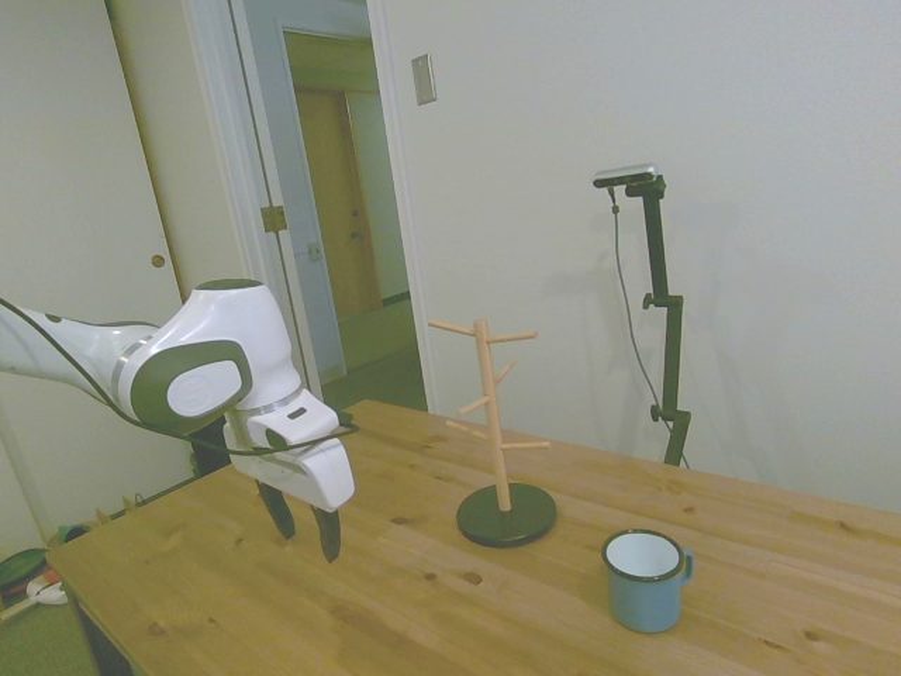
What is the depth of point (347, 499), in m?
0.596
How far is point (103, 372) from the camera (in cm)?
53.4
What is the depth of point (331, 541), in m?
0.648
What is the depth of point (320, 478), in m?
0.570
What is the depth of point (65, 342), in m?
0.530
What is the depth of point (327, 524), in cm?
63.4
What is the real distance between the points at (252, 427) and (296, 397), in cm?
5.4
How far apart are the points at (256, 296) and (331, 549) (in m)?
0.312
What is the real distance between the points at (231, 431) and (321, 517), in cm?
15.6
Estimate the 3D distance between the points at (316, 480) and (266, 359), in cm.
13.5
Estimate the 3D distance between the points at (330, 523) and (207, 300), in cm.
28.6
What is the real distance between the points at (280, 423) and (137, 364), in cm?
14.8
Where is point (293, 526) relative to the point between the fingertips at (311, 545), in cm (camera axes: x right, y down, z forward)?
-3.0, -1.6, 2.5
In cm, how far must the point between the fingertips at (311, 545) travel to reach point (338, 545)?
5.3
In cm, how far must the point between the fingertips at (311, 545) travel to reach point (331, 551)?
5.3
